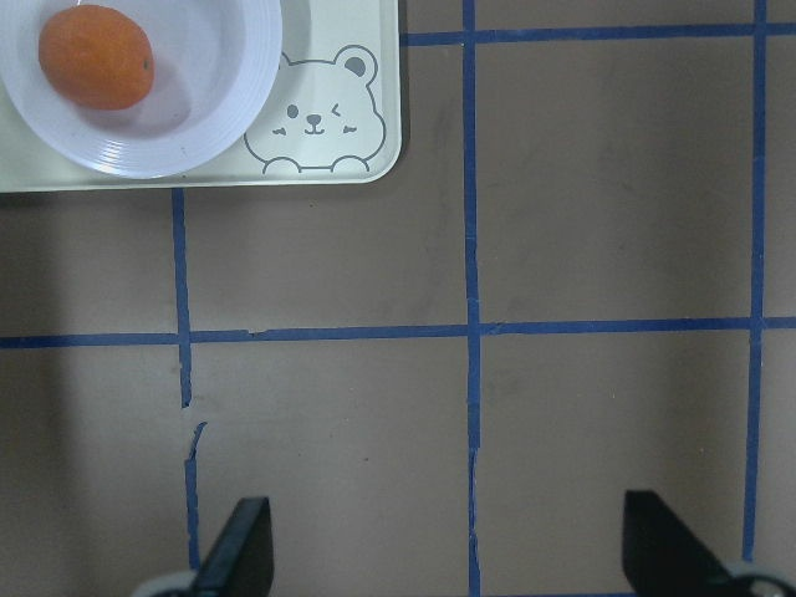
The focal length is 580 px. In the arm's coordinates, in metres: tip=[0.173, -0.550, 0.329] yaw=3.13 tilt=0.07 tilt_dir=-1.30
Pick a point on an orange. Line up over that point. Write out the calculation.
Orange: pixel (95, 50)
Where the gripper would land: (424, 357)
Gap right in the image: about -0.230 m
Gap up in the image: about 0.232 m
Image right, in the arm's axes = (cos(yaw), sin(yaw)) = (cos(3.13), sin(3.13)) = (-1.000, 0.012)
Image up, in the arm's axes = (-sin(yaw), cos(yaw)) = (-0.012, -1.000)
Move = gap right * image right + gap up * image up = -0.230 * (-1.000, 0.012) + 0.232 * (-0.012, -1.000) = (0.227, -0.235) m
Goal = tip + move = (0.173, -0.550) + (0.227, -0.235) = (0.400, -0.785) m
Length of the move = sqrt(0.227^2 + (-0.235)^2) = 0.327 m
Lined up already (within 0.02 m)? 0.327 >= 0.02, so no
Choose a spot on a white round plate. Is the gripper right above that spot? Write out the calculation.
White round plate: pixel (217, 49)
Where the gripper would land: (424, 357)
Gap right in the image: about -0.163 m
Gap up in the image: about 0.255 m
Image right, in the arm's axes = (cos(yaw), sin(yaw)) = (cos(3.13), sin(3.13)) = (-1.000, 0.012)
Image up, in the arm's axes = (-sin(yaw), cos(yaw)) = (-0.012, -1.000)
Move = gap right * image right + gap up * image up = -0.163 * (-1.000, 0.012) + 0.255 * (-0.012, -1.000) = (0.160, -0.257) m
Goal = tip + move = (0.173, -0.550) + (0.160, -0.257) = (0.333, -0.807) m
Length of the move = sqrt(0.160^2 + (-0.257)^2) = 0.303 m
Lined up (within 0.02 m)? 0.303 >= 0.02, so no
